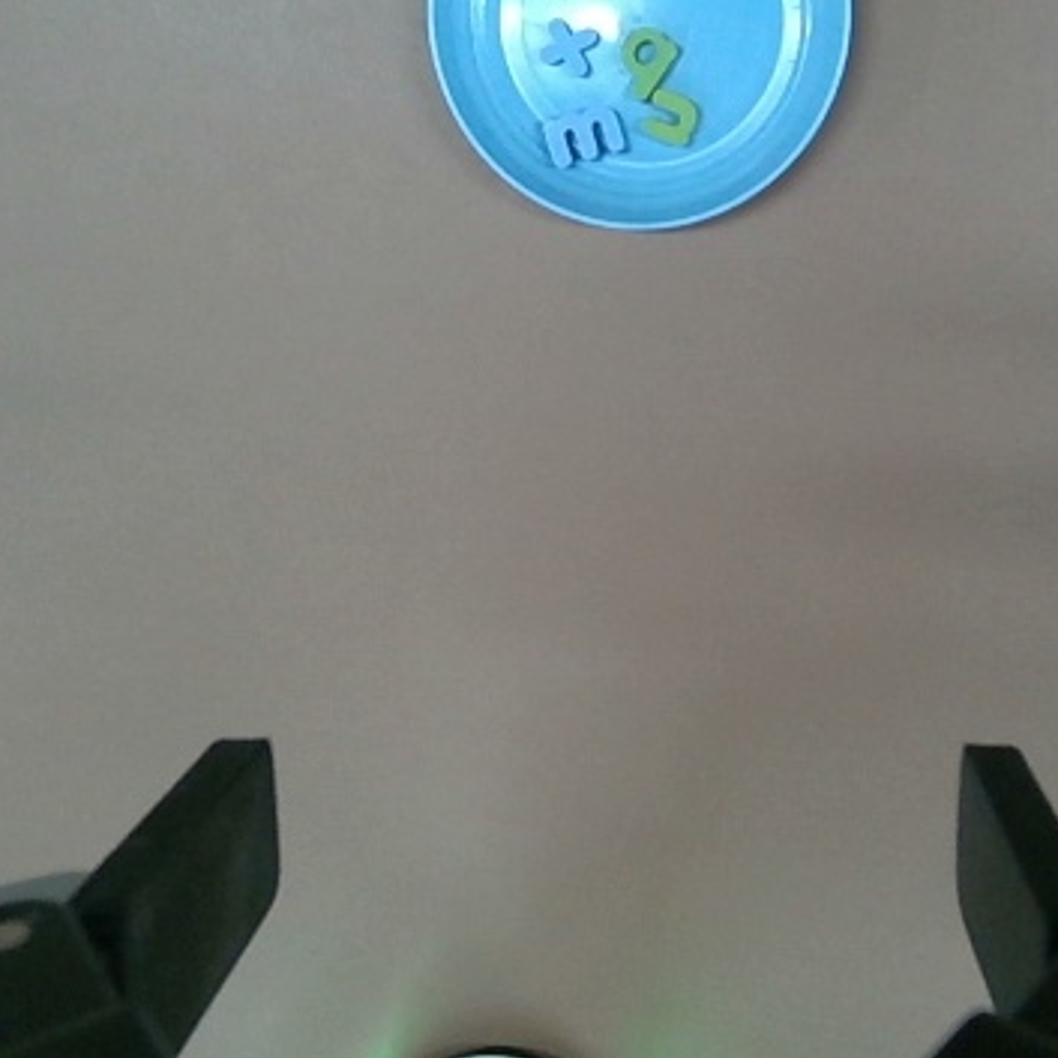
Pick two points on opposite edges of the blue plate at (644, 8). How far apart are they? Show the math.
Real size ≈ 19.8 cm
Endpoints: (430, 8), (849, 8)
Size in pixels = 849 - 430 = 419 px
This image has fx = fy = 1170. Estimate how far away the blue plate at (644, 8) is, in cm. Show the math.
Distance = focal length * real size / size in pixels = 1170 * 19.8 / 419 = 55.3 cm
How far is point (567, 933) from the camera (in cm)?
67.2
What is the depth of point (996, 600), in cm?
62.3
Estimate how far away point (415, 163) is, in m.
0.58
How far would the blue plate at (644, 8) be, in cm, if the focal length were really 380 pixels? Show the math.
Distance = focal length * real size / size in pixels = 380 * 19.8 / 419 = 18.0 cm
